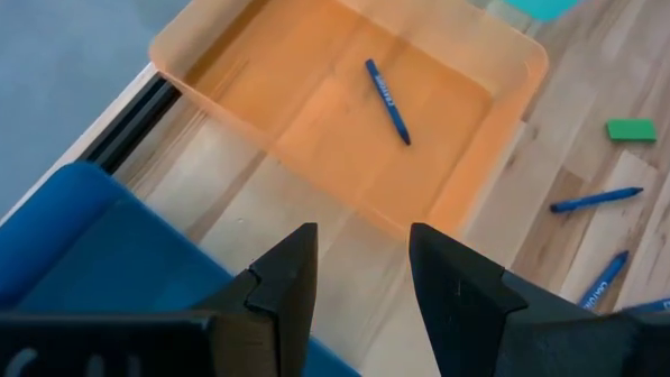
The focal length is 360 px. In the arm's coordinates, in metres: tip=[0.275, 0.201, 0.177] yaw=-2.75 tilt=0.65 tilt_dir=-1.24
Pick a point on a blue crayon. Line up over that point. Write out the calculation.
Blue crayon: at (570, 204)
Going straight down, the gripper lands at: (340, 273)
Error right in the picture ≈ 0.201 m
Error up in the picture ≈ 0.057 m
Picture right, in the arm's axes = (cos(yaw), sin(yaw)) = (cos(-2.75), sin(-2.75)) = (-0.924, -0.382)
Picture up, in the arm's axes = (-sin(yaw), cos(yaw)) = (0.382, -0.924)
Move = error right · picture right + error up · picture up = 0.201 · (-0.924, -0.382) + 0.057 · (0.382, -0.924) = (-0.164, -0.129) m
New position = tip + move = (0.275, 0.201) + (-0.164, -0.129) = (0.111, 0.072) m
Distance to move = √((-0.164)² + (-0.129)²) = 0.209 m
Already lined up (within 0.02 m)? 0.209 ≥ 0.02, so no
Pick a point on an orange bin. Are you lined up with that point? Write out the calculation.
Orange bin: at (263, 51)
Going straight down, the gripper lands at: (340, 273)
Error right in the picture ≈ -0.072 m
Error up in the picture ≈ 0.201 m
Picture right, in the arm's axes = (cos(yaw), sin(yaw)) = (cos(-2.75), sin(-2.75)) = (-0.924, -0.382)
Picture up, in the arm's axes = (-sin(yaw), cos(yaw)) = (0.382, -0.924)
Move = error right · picture right + error up · picture up = -0.072 · (-0.924, -0.382) + 0.201 · (0.382, -0.924) = (0.143, -0.158) m
New position = tip + move = (0.275, 0.201) + (0.143, -0.158) = (0.418, 0.043) m
Distance to move = √(0.143² + (-0.158)²) = 0.213 m
Lined up (within 0.02 m)? 0.213 ≥ 0.02, so no
